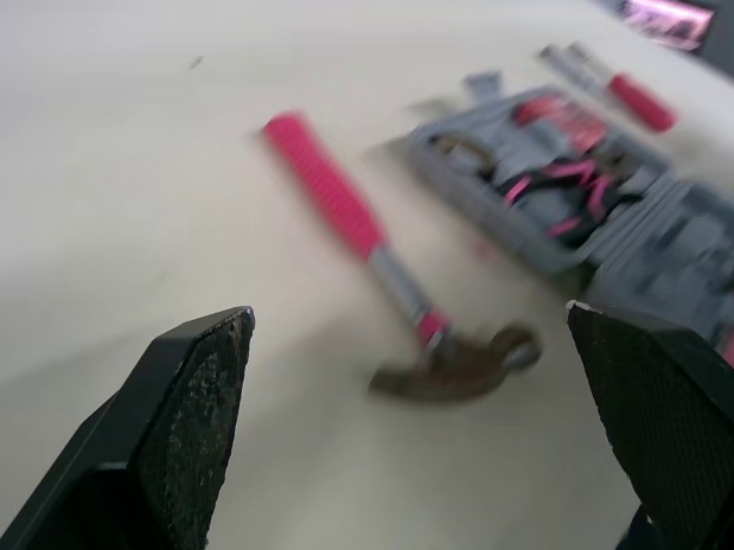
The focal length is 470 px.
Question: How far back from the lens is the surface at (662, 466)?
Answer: 7.0 centimeters.

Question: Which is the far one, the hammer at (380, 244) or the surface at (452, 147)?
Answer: The surface at (452, 147).

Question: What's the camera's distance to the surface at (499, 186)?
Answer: 25.2 centimeters.

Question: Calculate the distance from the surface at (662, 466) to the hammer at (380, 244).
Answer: 14.3 centimeters.

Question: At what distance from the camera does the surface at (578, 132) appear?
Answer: 32.8 centimeters.

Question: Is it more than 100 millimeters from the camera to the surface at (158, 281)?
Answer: Yes.

